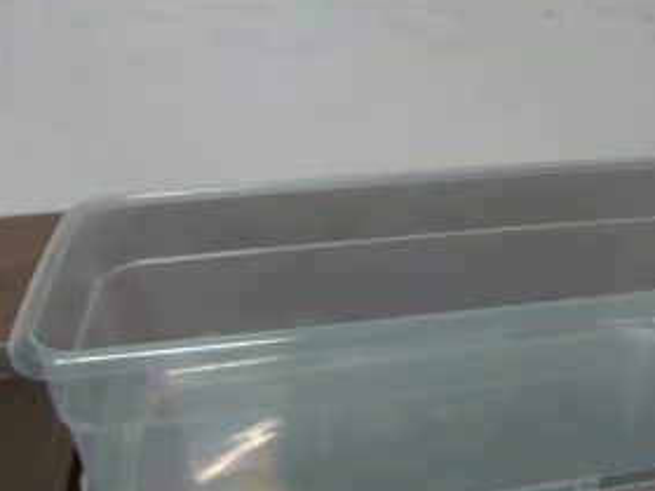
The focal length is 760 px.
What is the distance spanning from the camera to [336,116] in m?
0.601

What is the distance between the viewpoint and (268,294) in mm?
383

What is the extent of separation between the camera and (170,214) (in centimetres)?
36.1

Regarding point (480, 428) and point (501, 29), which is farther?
point (501, 29)

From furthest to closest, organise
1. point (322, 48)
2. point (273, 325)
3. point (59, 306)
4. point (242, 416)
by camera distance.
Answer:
point (322, 48) > point (273, 325) > point (59, 306) > point (242, 416)

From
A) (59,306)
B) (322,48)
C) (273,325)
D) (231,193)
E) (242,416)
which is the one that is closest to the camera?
(242,416)

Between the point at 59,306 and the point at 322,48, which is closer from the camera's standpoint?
the point at 59,306

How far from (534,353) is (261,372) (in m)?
0.101

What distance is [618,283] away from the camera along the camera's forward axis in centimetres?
40.1

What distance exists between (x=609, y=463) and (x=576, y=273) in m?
0.120

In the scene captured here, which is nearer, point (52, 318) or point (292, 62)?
point (52, 318)

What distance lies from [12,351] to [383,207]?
6.81 inches

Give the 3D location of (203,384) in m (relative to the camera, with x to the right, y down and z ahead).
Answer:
(-0.041, 0.048, 0.266)

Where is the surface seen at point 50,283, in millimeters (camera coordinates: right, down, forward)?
(-101, 15, 301)

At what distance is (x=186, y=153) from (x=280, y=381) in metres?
0.364

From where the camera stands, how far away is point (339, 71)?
58.7 cm

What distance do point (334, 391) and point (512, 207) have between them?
0.493ft

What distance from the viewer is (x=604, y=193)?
376 millimetres

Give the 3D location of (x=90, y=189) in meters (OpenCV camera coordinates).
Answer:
(-0.174, -0.041, 0.608)

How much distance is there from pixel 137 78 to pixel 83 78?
3.6 cm

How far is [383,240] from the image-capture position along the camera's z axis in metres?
0.373

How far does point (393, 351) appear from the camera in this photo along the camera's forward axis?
0.879ft

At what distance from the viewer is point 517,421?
0.293 metres
